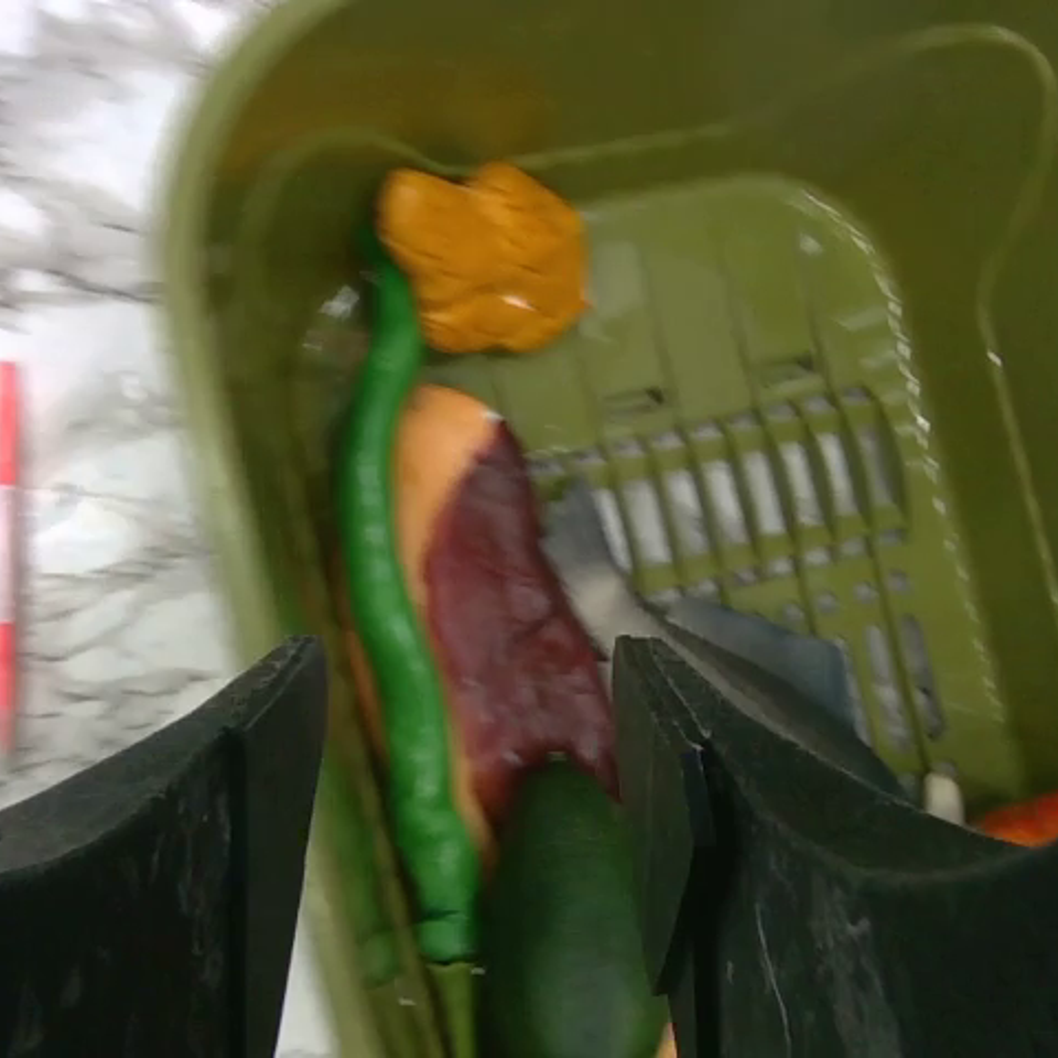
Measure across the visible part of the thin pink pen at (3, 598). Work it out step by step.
Physical size ≈ 14.0 cm
Endpoints: (3, 360), (3, 752)
Size in the image = 752 - 360 = 392 px
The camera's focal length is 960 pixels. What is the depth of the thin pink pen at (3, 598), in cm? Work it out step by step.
Depth = focal length × physical size / size in the image = 960 × 14.0 / 392 = 34.3 cm
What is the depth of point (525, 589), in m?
0.319
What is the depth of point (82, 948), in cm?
6.0
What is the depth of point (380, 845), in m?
0.294
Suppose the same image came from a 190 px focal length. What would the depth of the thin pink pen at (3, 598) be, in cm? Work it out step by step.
Depth = focal length × physical size / size in the image = 190 × 14.0 / 392 = 6.8 cm
